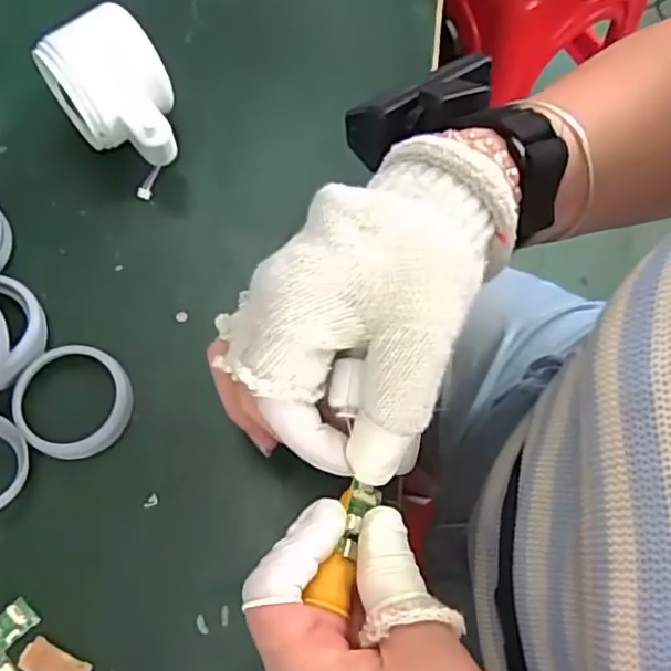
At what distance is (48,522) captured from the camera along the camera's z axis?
12.65 inches

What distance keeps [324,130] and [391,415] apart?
23.2 cm

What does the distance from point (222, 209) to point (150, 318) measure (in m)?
0.077

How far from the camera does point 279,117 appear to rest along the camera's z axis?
1.383 ft

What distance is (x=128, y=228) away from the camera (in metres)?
0.393

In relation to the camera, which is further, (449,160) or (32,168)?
(32,168)

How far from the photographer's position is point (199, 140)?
16.16 inches

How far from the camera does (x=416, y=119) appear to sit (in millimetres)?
311

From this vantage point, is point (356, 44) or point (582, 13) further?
point (582, 13)

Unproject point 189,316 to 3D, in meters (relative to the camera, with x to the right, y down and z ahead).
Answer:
(-0.079, -0.007, 0.369)

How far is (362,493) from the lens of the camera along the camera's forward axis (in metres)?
0.256

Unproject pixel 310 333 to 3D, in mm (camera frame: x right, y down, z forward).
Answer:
(-10, 1, 246)

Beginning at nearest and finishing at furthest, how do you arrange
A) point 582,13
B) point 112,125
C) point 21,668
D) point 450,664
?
point 450,664 < point 21,668 < point 112,125 < point 582,13

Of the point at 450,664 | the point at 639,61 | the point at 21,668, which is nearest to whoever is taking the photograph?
the point at 450,664

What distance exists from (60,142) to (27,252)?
0.239 ft

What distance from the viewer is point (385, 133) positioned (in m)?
0.315

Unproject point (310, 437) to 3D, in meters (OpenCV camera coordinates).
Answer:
(-0.010, 0.041, 0.256)

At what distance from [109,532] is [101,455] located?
1.57 inches

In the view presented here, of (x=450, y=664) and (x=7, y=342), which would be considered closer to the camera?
(x=450, y=664)

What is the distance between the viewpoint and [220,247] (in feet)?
1.276

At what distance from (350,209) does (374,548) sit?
0.125 m

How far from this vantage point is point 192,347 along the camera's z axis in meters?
0.363

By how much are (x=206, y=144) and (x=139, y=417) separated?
0.165 metres
